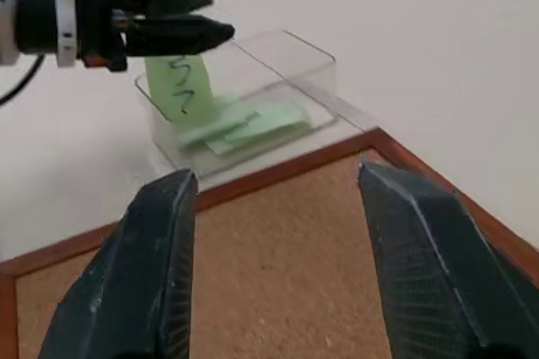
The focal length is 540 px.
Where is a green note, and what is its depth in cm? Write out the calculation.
Location: (180, 87)
Edges: (150, 92), (210, 86)
Size in pixels = sqrt((210 - 150)^2 + (92 - 86)^2) = 60 px
Real size: about 5.1 cm
Distance from the camera = focal length * real size / size in pixels = 540 * 5.1 / 60 = 45.9 cm
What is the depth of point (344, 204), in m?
0.349
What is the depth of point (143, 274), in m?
0.066
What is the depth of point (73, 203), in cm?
40.5
